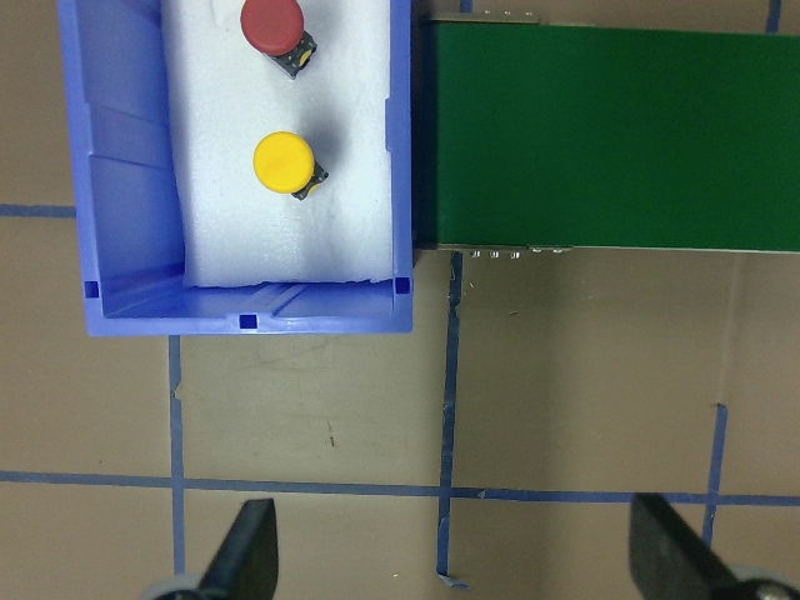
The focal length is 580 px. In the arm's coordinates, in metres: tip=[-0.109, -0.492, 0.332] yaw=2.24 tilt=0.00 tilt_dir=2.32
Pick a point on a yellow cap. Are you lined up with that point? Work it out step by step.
Yellow cap: pixel (284, 156)
Where the gripper would land: (419, 324)
Gap right in the image ≈ -0.087 m
Gap up in the image ≈ 0.127 m
Image right, in the arm's axes = (cos(yaw), sin(yaw)) = (cos(2.24), sin(2.24)) = (-0.620, 0.784)
Image up, in the arm's axes = (-sin(yaw), cos(yaw)) = (-0.784, -0.620)
Move = gap right × image right + gap up × image up = -0.087 × (-0.620, 0.784) + 0.127 × (-0.784, -0.620) = (-0.046, -0.147) m
New position = tip + move = (-0.109, -0.492) + (-0.046, -0.147) = (-0.155, -0.639) m
Distance to move = √((-0.046)² + (-0.147)²) = 0.154 m
Lined up (within 0.02 m)? 0.154 ≥ 0.02, so no
